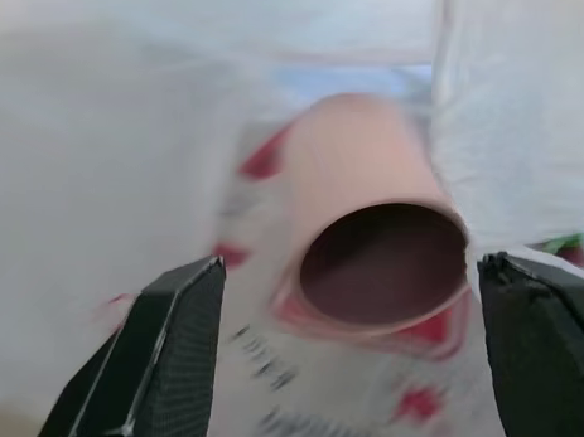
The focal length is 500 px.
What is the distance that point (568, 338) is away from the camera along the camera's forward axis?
67 millimetres

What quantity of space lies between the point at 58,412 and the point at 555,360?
0.067m

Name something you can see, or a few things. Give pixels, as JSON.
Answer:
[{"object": "tube", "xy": [355, 151]}]

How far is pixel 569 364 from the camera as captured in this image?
2.57 inches

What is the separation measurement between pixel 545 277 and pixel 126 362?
6.6 cm

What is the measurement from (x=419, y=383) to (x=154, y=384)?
16.7 centimetres

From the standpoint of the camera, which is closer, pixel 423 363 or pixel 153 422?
pixel 153 422

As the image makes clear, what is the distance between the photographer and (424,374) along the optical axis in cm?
20.8

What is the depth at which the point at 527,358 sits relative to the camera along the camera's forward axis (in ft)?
0.255

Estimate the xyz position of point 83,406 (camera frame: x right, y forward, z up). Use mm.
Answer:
(-26, 61, -23)

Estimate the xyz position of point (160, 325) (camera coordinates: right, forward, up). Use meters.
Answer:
(-0.019, 0.071, -0.015)

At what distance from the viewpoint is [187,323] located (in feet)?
0.254

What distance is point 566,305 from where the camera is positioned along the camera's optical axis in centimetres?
7.3

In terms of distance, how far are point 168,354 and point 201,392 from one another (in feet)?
0.061

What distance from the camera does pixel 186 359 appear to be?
7.6 cm

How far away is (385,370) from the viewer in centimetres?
21.2
